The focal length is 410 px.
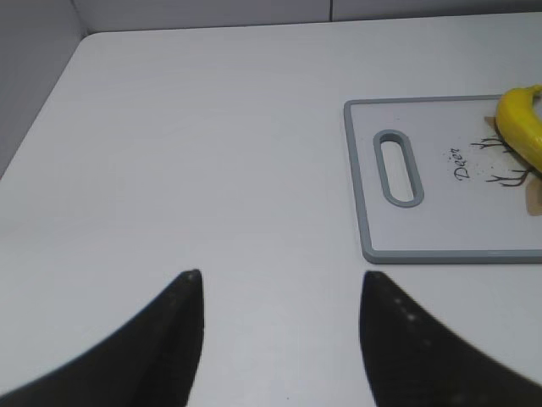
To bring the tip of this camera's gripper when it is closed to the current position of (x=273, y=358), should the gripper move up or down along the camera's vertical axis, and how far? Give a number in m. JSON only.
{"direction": "down", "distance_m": 0.100}

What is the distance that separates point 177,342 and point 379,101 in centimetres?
46.7

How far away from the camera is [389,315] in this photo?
9.4cm

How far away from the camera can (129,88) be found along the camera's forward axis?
0.569 m

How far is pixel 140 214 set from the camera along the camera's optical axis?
0.429 metres

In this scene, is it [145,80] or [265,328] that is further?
[145,80]

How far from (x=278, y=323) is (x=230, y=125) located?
25.7 centimetres

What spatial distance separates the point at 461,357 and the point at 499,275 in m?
0.335

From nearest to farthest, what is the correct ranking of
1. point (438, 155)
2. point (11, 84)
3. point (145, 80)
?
point (438, 155) → point (11, 84) → point (145, 80)

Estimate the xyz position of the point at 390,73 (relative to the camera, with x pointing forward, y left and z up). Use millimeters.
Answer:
(556, -156, 156)

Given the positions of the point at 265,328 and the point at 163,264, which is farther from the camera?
the point at 163,264

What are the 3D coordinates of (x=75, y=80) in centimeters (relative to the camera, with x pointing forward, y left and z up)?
(58.8, 27.7, 15.3)

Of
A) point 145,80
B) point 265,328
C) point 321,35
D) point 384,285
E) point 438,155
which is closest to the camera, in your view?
point 384,285

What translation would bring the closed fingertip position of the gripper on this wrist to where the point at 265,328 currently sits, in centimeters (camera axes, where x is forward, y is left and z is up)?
(22.5, 0.9, -8.2)

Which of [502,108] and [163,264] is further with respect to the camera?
[502,108]

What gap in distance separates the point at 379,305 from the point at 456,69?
1.755 feet

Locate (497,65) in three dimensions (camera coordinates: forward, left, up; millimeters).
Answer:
(552, -294, 164)

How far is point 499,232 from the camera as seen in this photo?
38.5cm

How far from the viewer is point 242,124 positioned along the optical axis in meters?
0.509

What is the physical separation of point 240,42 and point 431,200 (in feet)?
1.236

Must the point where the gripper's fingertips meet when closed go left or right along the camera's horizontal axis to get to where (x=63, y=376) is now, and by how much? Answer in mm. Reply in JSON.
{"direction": "left", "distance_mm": 36}

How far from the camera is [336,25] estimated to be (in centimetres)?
64.2

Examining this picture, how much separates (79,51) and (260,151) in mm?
363

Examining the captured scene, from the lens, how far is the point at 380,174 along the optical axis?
0.436 meters

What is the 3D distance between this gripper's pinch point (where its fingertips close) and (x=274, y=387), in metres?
0.228

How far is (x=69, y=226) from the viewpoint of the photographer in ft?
1.389

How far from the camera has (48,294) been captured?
1.234 feet
